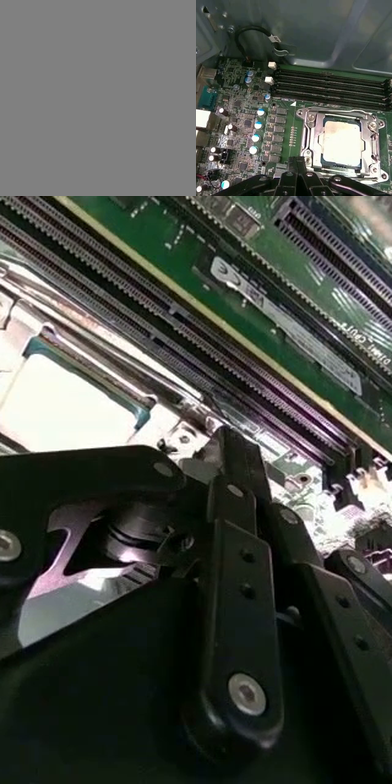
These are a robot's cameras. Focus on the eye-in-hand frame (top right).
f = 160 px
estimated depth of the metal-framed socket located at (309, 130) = 0.18 meters
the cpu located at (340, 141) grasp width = 0.05 meters
